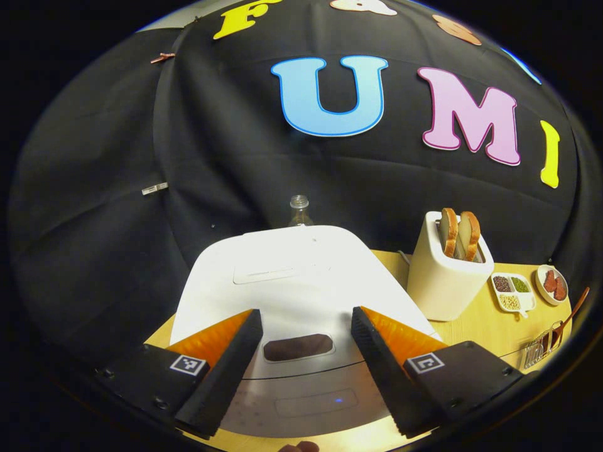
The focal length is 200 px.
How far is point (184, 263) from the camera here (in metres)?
0.787

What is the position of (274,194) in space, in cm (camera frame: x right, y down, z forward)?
(-8.5, -11.5, 62.7)

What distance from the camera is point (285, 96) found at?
1.531 ft

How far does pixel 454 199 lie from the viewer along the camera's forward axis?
464 millimetres

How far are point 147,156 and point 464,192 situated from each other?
42.88 inches

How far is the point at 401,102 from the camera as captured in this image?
1.278 feet

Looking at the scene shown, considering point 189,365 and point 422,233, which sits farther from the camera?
point 422,233

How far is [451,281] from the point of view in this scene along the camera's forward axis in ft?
0.838

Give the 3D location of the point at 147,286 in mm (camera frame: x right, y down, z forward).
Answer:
(-631, 278, 612)

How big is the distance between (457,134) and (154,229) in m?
1.090

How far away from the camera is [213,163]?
2.070 feet

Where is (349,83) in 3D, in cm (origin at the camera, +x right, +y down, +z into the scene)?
(13.0, -44.2, 40.3)

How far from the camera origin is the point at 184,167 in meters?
0.650

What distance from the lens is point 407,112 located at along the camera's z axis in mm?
399

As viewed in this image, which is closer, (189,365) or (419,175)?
(189,365)

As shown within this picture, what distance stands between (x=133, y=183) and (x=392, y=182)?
870 millimetres

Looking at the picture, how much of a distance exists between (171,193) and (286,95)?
1.948 ft

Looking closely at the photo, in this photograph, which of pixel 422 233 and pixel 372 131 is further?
pixel 372 131

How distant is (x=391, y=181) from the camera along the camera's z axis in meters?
0.508

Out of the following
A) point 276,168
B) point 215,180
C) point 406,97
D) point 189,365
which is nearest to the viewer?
point 189,365

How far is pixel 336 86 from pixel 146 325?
121.1cm

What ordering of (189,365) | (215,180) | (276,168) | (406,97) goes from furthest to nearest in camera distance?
(215,180), (276,168), (406,97), (189,365)

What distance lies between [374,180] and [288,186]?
25.4 centimetres
